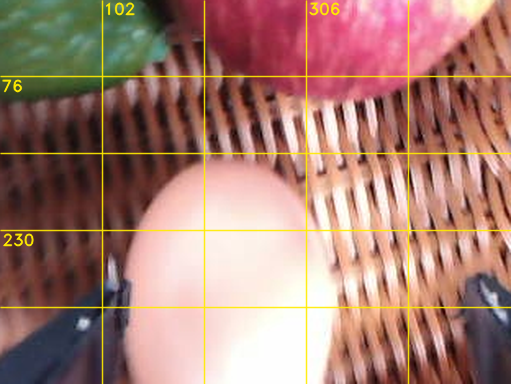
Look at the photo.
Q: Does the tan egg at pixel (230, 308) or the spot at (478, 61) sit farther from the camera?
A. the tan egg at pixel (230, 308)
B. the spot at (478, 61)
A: B
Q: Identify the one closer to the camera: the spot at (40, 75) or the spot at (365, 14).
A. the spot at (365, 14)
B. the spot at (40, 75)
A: A
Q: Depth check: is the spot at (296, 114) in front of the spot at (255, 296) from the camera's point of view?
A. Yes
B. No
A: B
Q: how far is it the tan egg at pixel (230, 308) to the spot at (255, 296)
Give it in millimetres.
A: 5 millimeters
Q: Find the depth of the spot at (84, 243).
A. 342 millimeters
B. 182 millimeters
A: B
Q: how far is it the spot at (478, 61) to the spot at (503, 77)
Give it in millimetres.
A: 8 millimeters
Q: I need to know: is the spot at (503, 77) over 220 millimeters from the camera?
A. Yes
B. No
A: B
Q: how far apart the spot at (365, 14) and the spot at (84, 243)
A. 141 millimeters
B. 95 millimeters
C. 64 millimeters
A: B
